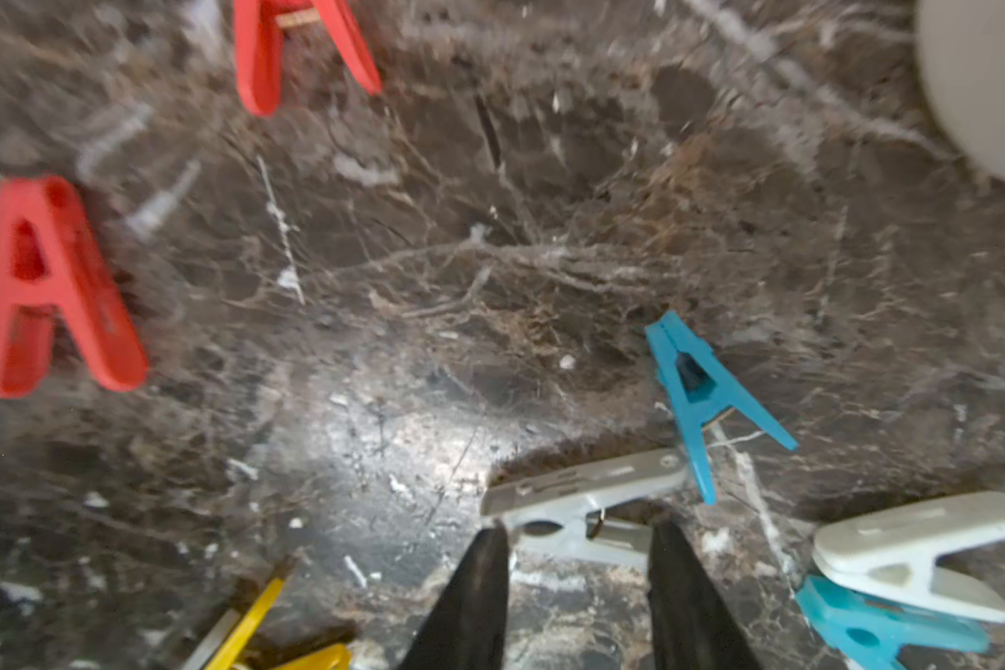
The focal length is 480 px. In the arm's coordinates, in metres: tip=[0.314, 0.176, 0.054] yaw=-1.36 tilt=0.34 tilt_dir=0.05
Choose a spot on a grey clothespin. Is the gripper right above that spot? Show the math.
Grey clothespin: at (583, 499)
Where the gripper would land: (570, 459)
Offset right in the picture ~ 0.003 m
Offset up in the picture ~ -0.007 m
Picture right, in the arm's axes = (cos(yaw), sin(yaw)) = (cos(-1.36), sin(-1.36)) = (0.209, -0.978)
Picture up, in the arm's axes = (-sin(yaw), cos(yaw)) = (0.978, 0.209)
Move = offset right * picture right + offset up * picture up = 0.003 * (0.209, -0.978) + (-0.007) * (0.978, 0.209) = (-0.006, -0.004) m
Goal = tip + move = (0.314, 0.176) + (-0.006, -0.004) = (0.308, 0.172) m
Length of the move = sqrt((-0.006)**2 + (-0.004)**2) = 0.007 m
Lined up (within 0.02 m)? 0.007 < 0.02, so yes
